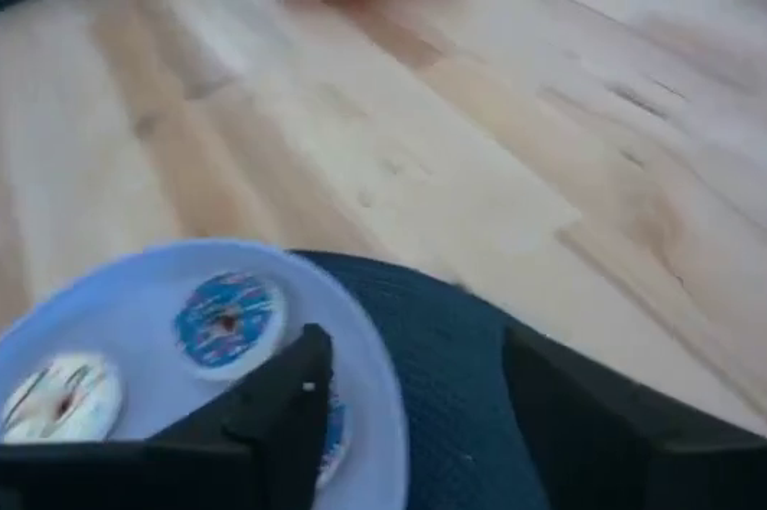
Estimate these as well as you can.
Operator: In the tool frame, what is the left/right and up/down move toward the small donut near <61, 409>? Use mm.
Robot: Move 137 millimetres to the left and 66 millimetres down.
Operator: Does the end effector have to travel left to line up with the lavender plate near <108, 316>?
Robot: Yes.
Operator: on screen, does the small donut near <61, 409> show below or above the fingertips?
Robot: The small donut near <61, 409> appears below the fingertips in the image.
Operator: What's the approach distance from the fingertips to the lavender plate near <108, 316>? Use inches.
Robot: Roughly 4.0 inches.
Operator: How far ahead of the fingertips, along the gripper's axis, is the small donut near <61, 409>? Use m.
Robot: 0.058 metres forward.
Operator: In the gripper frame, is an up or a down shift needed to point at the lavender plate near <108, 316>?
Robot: It's down.
